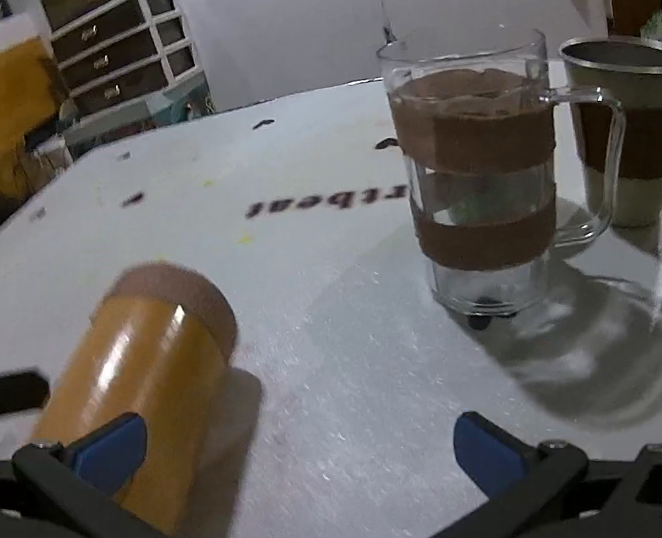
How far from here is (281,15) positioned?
112.8 cm

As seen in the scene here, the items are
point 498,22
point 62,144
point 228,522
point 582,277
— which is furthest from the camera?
point 62,144

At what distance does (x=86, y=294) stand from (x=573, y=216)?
0.366 meters

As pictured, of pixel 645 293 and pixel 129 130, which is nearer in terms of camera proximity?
pixel 645 293

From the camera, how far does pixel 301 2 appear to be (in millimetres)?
1098

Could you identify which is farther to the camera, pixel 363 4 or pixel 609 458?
pixel 363 4

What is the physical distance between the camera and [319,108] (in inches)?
22.63

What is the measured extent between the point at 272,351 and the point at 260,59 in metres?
1.163

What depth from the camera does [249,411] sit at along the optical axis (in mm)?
217

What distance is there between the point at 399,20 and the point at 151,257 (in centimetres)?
99.0

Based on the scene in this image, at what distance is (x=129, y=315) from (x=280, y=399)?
0.266ft

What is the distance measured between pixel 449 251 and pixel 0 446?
286 mm

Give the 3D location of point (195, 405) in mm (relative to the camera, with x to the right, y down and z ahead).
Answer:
(-53, 54, 178)

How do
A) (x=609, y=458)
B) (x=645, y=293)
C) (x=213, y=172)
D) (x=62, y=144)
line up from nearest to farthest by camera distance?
1. (x=609, y=458)
2. (x=645, y=293)
3. (x=213, y=172)
4. (x=62, y=144)

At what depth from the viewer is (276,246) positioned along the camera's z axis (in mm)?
333

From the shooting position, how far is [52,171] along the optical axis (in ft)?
3.703

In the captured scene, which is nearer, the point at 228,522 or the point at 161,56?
the point at 228,522

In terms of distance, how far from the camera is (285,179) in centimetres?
42.4

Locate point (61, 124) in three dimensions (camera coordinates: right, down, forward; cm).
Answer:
(-79.7, -44.4, 121.8)

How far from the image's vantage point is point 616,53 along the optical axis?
0.233 meters

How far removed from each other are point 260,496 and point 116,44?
1.198m

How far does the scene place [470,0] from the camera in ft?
3.290

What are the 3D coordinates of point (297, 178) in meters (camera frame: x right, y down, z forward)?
(-0.029, -0.080, 0.417)
